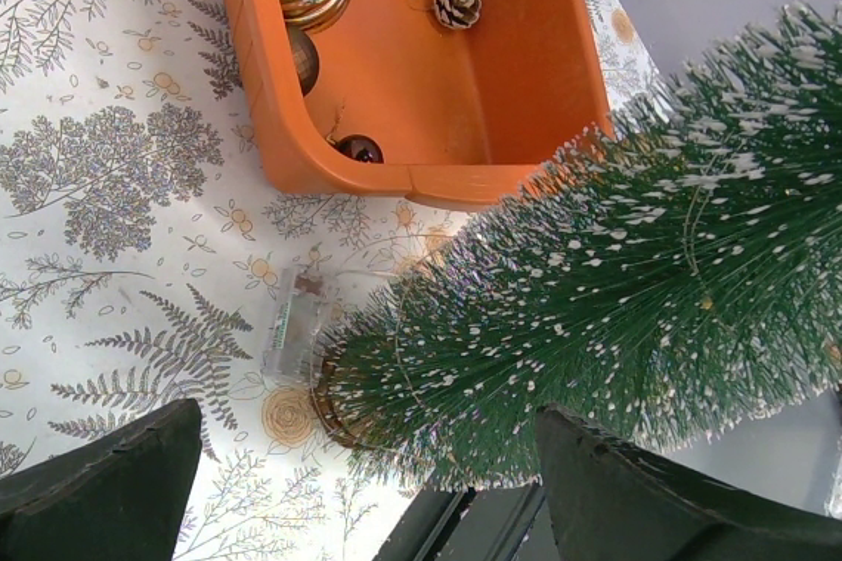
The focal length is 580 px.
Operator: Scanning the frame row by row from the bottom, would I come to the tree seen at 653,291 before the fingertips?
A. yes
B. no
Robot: B
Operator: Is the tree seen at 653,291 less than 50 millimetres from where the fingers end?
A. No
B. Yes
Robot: A
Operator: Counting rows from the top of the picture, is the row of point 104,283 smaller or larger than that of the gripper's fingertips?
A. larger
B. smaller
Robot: B
